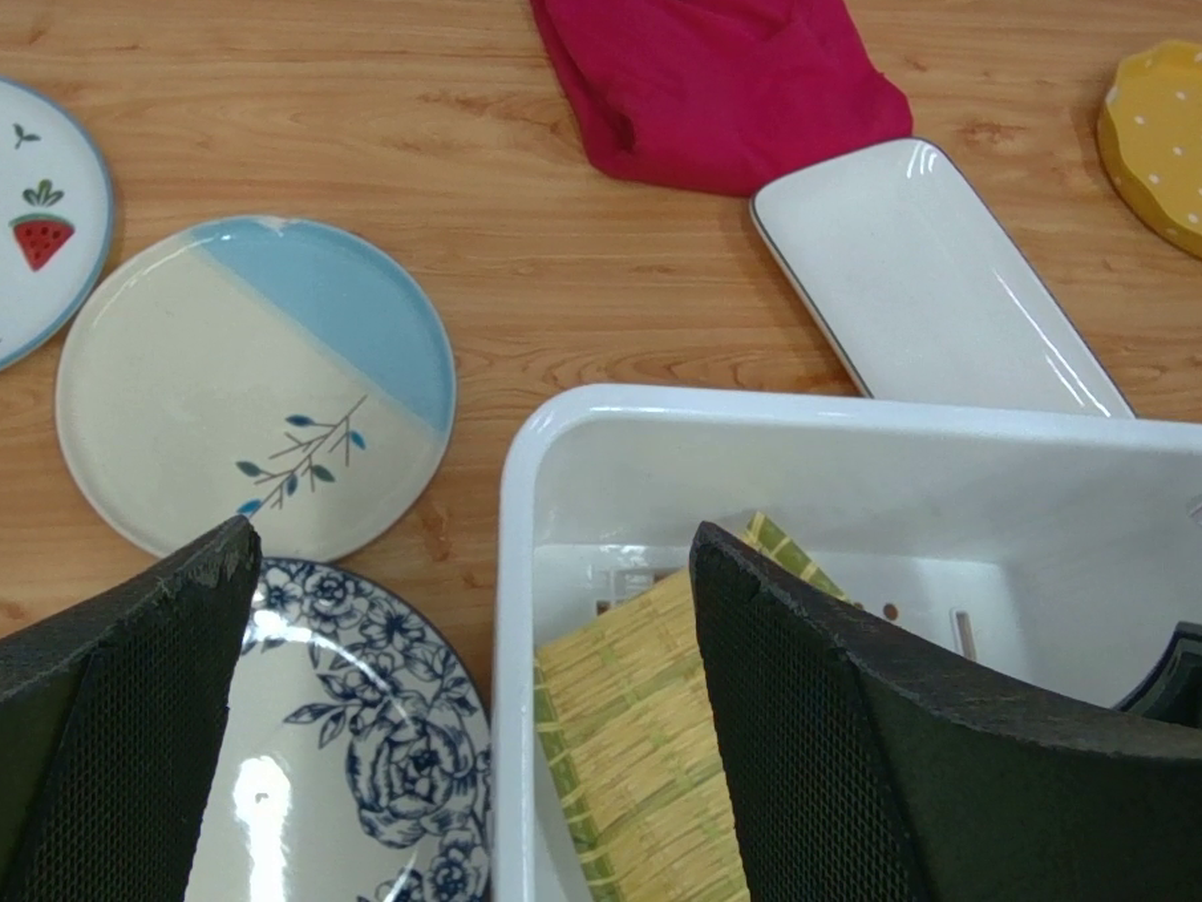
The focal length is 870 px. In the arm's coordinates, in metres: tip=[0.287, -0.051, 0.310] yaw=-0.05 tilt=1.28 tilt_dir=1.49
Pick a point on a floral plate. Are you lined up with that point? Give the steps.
Floral plate: at (348, 811)
Going straight down, the gripper lands at: (401, 706)
Gap right in the picture: about -0.022 m
Gap up in the picture: about -0.046 m
Picture right, in the arm's axes = (cos(yaw), sin(yaw)) = (cos(-0.05), sin(-0.05)) = (0.999, -0.050)
Picture up, in the arm's axes = (-sin(yaw), cos(yaw)) = (0.050, 0.999)
Move = gap right * picture right + gap up * picture up = -0.022 * (0.999, -0.050) + (-0.046) * (0.050, 0.999) = (-0.024, -0.045) m
Goal = tip + move = (0.287, -0.051) + (-0.024, -0.045) = (0.263, -0.096) m
Length of the move = sqrt((-0.024)^2 + (-0.045)^2) = 0.051 m
Lined up (within 0.02 m)? 0.051 >= 0.02, so no
